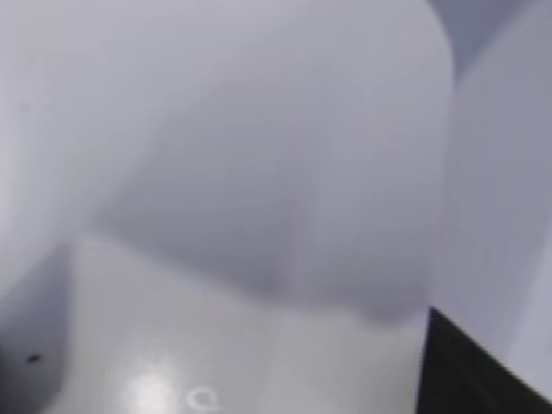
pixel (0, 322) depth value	101 mm.
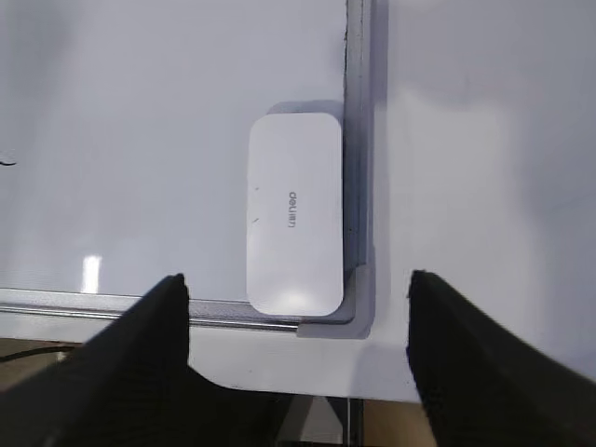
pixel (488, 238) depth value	307 mm.
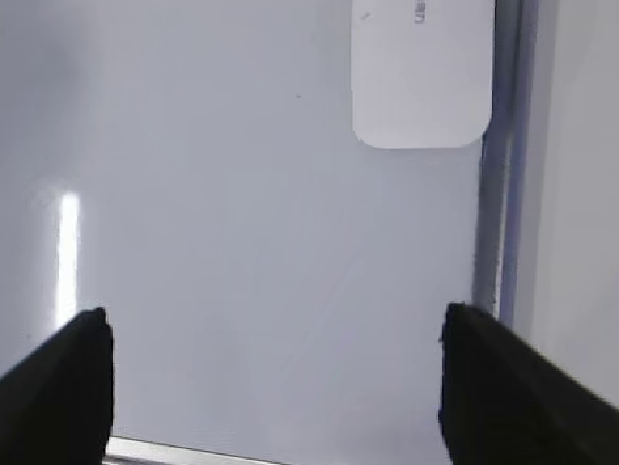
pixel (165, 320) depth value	360 mm.
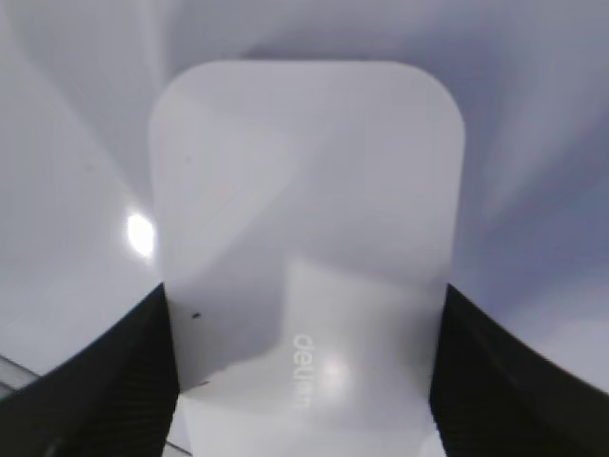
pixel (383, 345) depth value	106 mm.
